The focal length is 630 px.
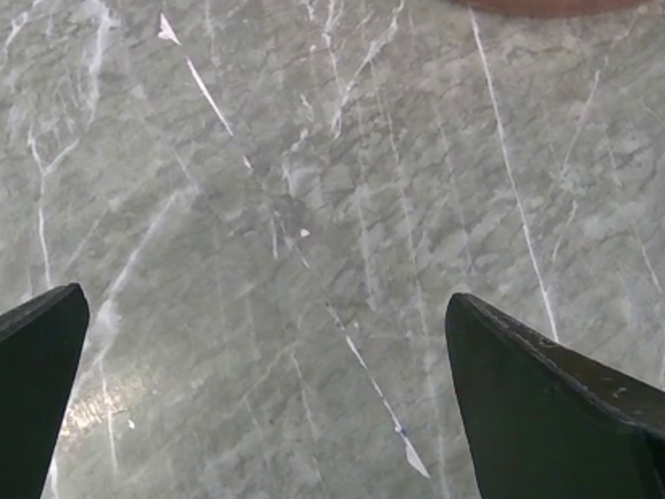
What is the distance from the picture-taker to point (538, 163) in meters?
0.42

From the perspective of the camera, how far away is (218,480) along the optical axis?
1.071 feet

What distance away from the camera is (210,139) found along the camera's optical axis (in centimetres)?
38.3

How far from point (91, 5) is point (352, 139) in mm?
192

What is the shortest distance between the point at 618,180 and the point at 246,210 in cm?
24.6

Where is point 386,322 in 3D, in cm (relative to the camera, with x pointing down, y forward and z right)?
(4.2, 36.9, 3.0)

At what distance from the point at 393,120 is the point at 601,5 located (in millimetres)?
180

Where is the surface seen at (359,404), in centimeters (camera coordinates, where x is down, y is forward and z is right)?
(8.5, 35.1, 1.4)

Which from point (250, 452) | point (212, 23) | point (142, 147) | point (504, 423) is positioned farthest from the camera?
point (212, 23)

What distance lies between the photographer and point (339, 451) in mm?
342

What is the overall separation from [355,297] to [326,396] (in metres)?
0.06

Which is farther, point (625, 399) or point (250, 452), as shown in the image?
point (250, 452)

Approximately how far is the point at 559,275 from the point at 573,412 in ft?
1.07

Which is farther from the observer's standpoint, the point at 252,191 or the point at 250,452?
the point at 252,191

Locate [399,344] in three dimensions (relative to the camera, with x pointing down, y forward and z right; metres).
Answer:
(0.054, 0.366, 0.038)

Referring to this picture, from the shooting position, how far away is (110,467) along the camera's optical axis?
12.52 inches

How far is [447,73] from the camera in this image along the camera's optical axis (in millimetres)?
428

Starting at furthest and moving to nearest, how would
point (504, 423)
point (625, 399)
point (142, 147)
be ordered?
point (142, 147), point (504, 423), point (625, 399)

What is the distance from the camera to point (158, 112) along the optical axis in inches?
15.03

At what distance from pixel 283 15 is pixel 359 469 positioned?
0.29 meters

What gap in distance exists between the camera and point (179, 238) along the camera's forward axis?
1.183 feet

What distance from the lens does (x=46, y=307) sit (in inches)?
4.93

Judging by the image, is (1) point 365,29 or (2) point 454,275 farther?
(1) point 365,29
